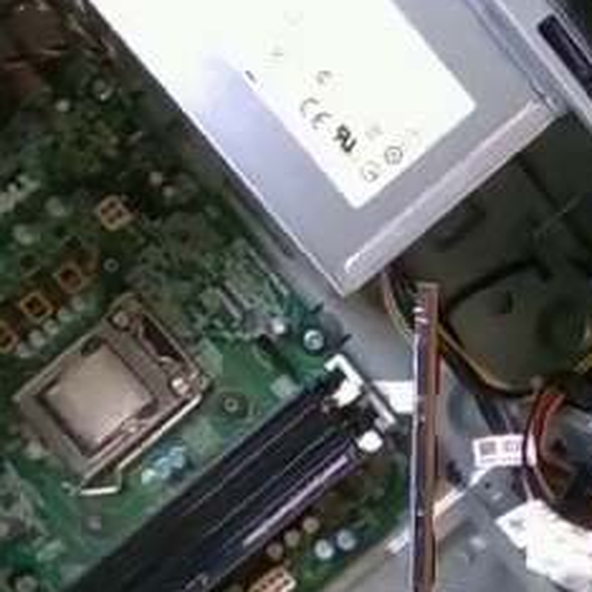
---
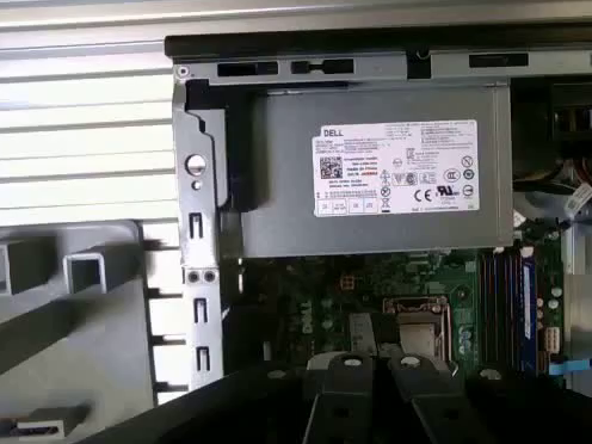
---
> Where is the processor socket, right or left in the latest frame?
right
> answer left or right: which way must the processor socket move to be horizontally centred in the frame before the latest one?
right
